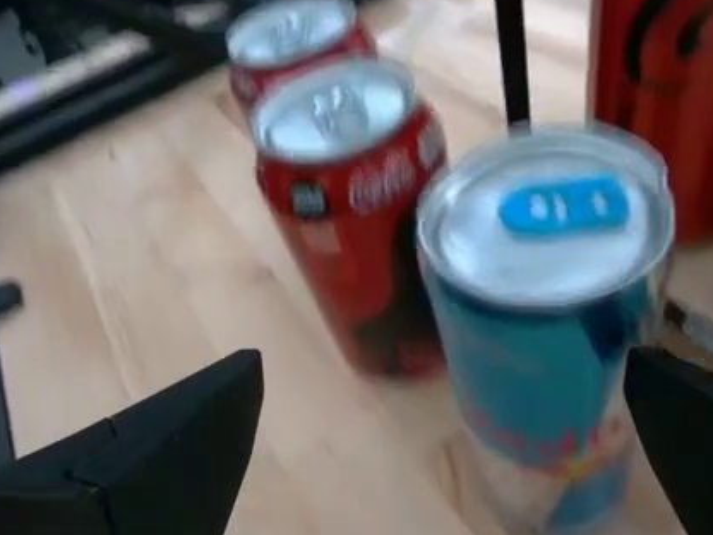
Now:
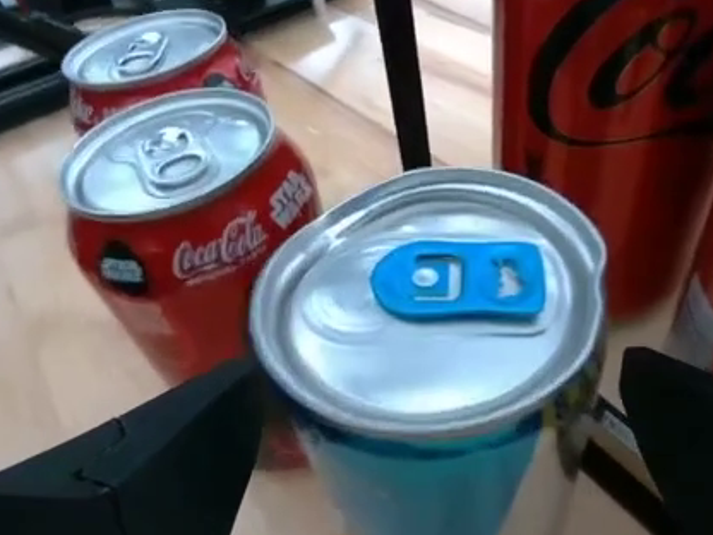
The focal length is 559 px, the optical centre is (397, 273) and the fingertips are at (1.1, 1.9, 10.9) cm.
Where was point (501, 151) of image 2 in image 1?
[595, 102]
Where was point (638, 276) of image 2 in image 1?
out of view
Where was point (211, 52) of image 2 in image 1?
[347, 30]
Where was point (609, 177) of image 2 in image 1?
[692, 114]
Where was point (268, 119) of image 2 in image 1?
[411, 82]
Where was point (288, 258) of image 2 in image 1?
[443, 190]
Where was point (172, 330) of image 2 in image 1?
[340, 249]
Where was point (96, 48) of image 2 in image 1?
[249, 31]
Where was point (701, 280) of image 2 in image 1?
out of view
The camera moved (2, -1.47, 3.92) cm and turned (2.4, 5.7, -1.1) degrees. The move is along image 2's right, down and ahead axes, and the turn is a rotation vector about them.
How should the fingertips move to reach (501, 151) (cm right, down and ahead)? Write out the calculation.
In image 1: (595, 102)
Lens distortion: small, but the parallax is too slight for a reliable depth
Depth ≈ 15.7 cm
Right of the camera = (x - centre x) · depth / focal length = (501 - 397) · 15.7 / 559 = 2.9 cm
Down from the camera = (y - centre y) · depth / focal length = (151 - 273) · 15.7 / 559 = -3.4 cm
From the fingertips = (right, down, depth) - fingertips = (2.9, -3.4, 15.7) - (1.1, 1.9, 10.9) = (1.8, -5.3, 4.8) cm
Is that point where the fingertips would close? no
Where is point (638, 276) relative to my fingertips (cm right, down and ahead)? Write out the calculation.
In image 1: out of view, so can't triangulate
Depth ≈ 17.1 cm
Right of the camera = (x - centre x) · depth / focal length = (638 - 397) · 17.1 / 559 = 7.4 cm
Down from the camera = (y - centre y) · depth / focal length = (276 - 273) · 17.1 / 559 = 0.1 cm
From the fingertips = (right, down, depth) - fingertips = (7.4, 0.1, 17.1) - (1.1, 1.9, 10.9) = (6.3, -1.8, 6.2) cm
Is that point where the fingertips would close? no
